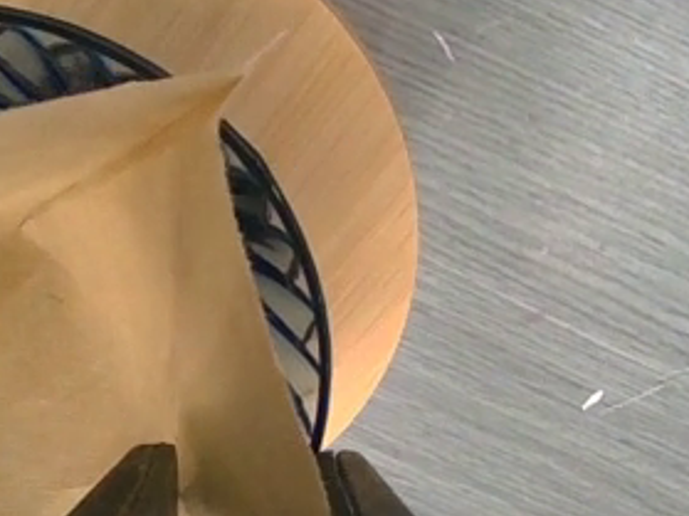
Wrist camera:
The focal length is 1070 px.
Looking at the point at (435, 339) and the point at (309, 206), what sits nearer the lens is the point at (309, 206).
From the point at (663, 408) to the point at (621, 423) it is 1.4 centimeters.
The distance between the lens and the point at (663, 408) is 35.4 centimeters.
The distance from the camera to the point at (621, 423) is 35.6 centimeters.
The distance from the camera to the point at (539, 470) is 36.2 centimeters.
distance from the point at (539, 470) to the point at (500, 211) is roughly 9.2 centimeters
